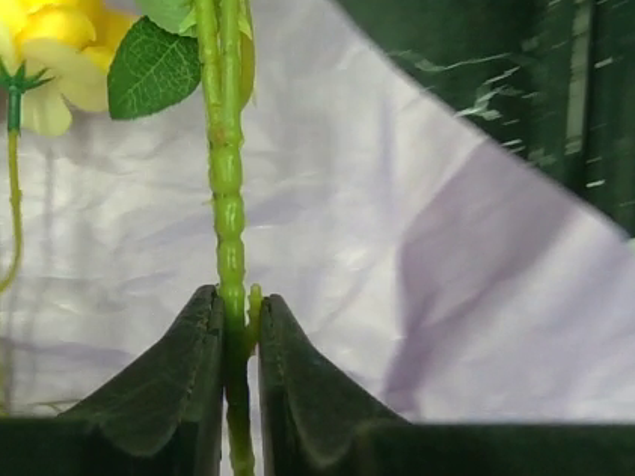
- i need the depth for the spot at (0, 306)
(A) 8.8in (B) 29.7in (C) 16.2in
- A
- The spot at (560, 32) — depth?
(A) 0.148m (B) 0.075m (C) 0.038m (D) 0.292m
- D
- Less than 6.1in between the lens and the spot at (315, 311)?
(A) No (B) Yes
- A
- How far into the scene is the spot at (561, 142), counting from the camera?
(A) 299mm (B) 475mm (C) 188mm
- A
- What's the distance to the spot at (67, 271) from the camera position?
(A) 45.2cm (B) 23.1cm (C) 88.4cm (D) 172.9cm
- B
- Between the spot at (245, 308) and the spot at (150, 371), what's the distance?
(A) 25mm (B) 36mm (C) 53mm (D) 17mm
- B
